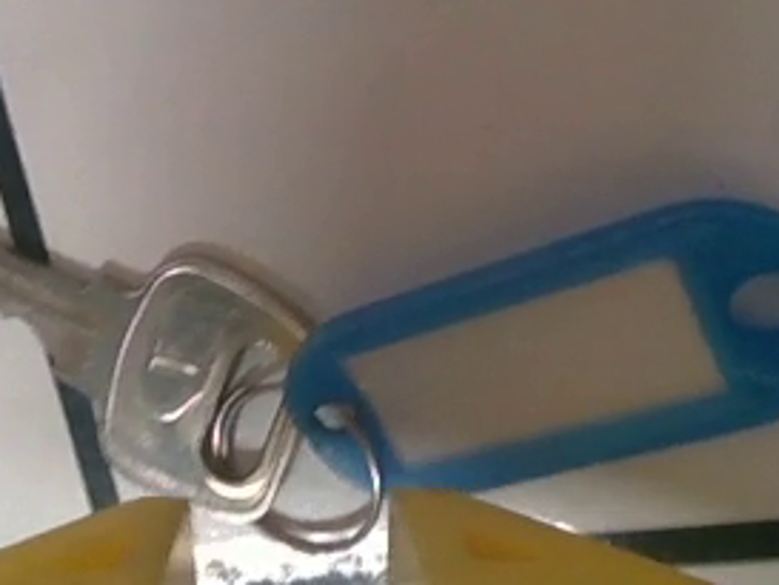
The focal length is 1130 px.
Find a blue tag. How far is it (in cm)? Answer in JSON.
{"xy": [677, 323], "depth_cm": 9.6}
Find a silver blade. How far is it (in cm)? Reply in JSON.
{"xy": [69, 301], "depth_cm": 11.7}
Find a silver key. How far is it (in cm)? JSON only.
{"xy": [149, 349], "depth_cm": 11.5}
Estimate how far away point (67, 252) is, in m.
0.116
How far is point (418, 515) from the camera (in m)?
0.085
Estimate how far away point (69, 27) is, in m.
0.111
